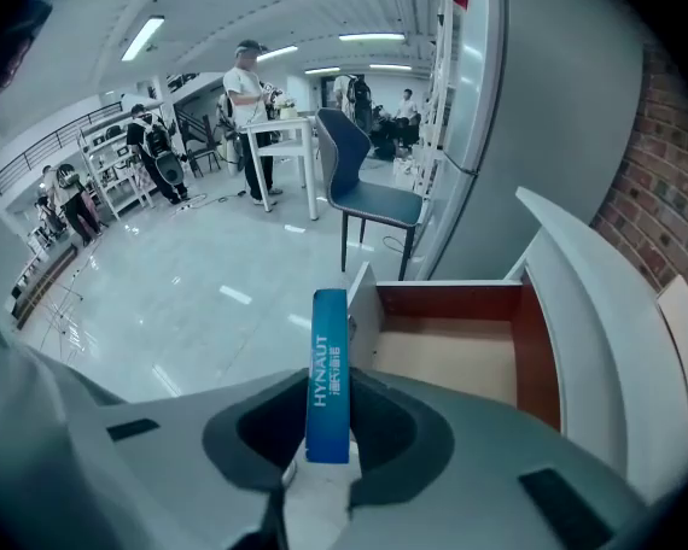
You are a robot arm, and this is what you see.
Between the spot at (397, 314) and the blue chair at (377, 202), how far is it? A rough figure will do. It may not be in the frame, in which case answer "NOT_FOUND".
Roughly 60 cm.
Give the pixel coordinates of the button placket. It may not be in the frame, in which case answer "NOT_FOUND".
NOT_FOUND
